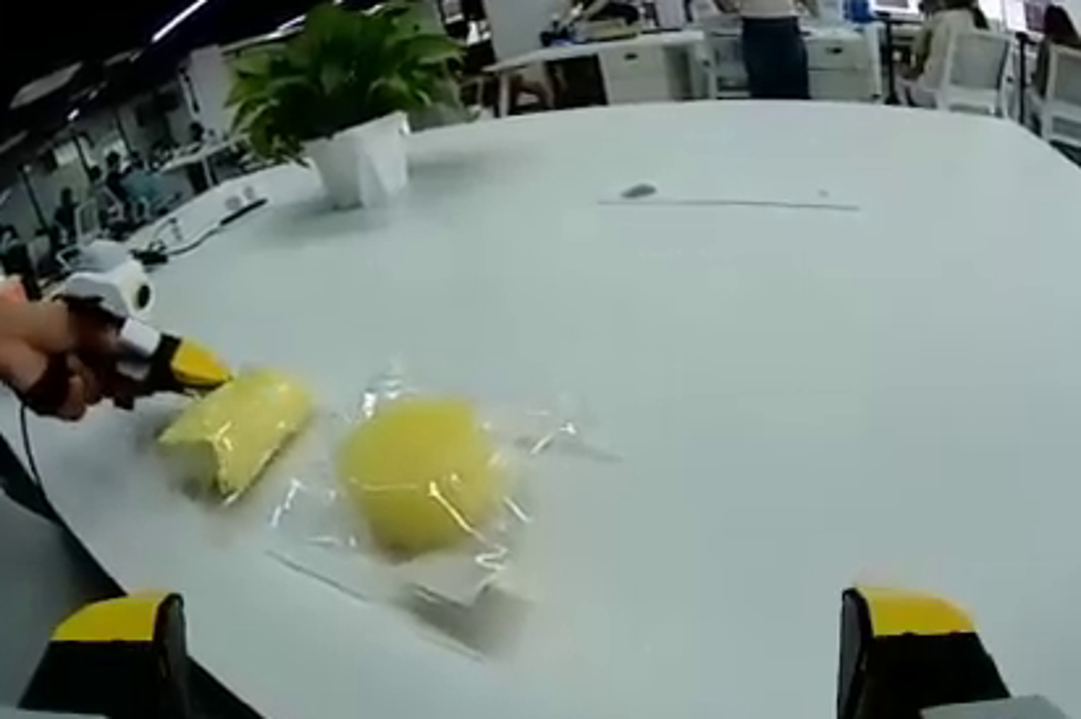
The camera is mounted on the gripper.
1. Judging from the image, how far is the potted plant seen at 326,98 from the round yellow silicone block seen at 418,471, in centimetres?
66.3 cm
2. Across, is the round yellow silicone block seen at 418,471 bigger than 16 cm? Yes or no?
No
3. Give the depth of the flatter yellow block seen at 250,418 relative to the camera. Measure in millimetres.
337 mm
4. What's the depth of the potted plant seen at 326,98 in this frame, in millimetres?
707 mm
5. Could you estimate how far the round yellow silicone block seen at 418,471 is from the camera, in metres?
0.254 m
